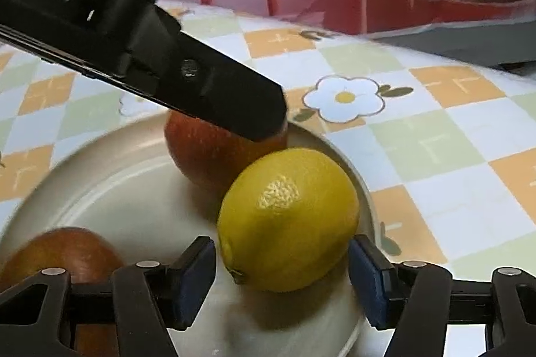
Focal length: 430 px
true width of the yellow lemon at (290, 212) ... 5.8 cm
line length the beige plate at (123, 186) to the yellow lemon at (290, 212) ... 13.1 cm
